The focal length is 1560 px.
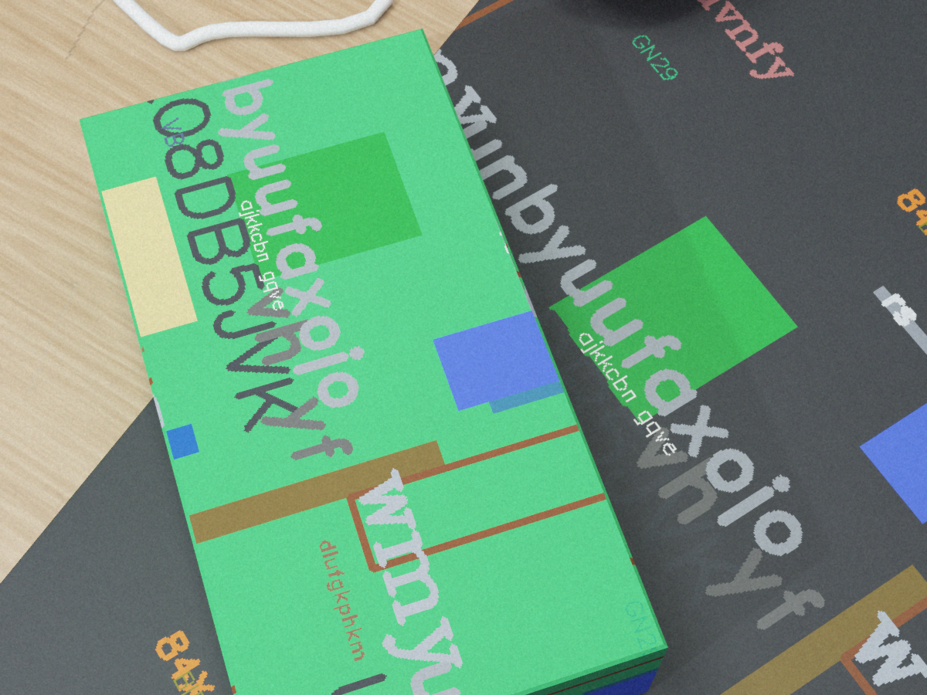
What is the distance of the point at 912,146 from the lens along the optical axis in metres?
0.433

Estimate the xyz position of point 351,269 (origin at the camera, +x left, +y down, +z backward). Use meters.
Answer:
(0.026, -0.019, -0.368)

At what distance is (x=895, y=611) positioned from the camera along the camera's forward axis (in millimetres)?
374

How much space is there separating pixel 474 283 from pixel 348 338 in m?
0.033

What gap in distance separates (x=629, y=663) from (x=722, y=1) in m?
0.212

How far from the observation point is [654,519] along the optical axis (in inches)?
15.13

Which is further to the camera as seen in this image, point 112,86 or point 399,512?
point 112,86

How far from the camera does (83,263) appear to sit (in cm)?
41.5

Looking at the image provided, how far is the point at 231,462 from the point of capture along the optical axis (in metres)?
0.346

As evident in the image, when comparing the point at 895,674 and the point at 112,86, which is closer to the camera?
the point at 895,674

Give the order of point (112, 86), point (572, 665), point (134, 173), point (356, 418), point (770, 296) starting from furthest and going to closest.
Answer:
point (112, 86)
point (770, 296)
point (134, 173)
point (356, 418)
point (572, 665)

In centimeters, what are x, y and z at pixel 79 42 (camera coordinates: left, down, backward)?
(11.0, -8.7, -44.6)

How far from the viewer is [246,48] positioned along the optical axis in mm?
446

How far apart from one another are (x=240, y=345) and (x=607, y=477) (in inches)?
3.85

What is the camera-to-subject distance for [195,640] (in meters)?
0.370

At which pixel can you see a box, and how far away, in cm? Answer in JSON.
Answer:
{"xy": [362, 392], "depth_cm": 35.4}

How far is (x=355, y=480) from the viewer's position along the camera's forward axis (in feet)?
1.131

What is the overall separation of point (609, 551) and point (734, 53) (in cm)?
17.4
